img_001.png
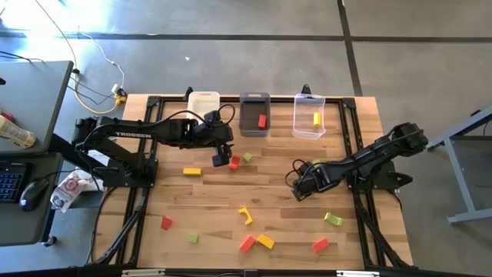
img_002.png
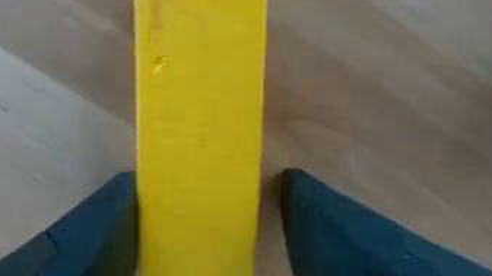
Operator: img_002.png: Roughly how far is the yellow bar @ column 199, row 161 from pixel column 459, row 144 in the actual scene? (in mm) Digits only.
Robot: 61
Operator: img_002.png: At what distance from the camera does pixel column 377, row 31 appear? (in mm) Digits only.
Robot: 106
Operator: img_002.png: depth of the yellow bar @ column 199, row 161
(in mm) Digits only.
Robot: 92
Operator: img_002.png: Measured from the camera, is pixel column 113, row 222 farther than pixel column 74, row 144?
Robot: no
